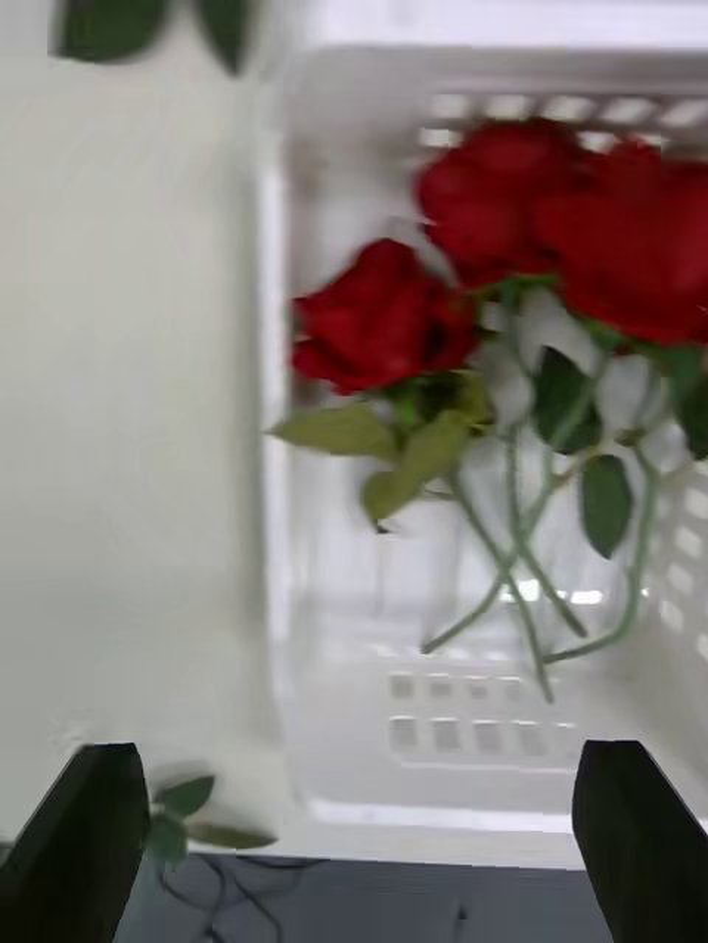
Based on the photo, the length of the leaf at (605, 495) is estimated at 6.6 cm.
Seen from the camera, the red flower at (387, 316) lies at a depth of 28.9 cm.
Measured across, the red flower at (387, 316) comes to 8.5 cm.
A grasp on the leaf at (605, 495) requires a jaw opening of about 3.0 cm.
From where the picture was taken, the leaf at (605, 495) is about 35.8 cm away.
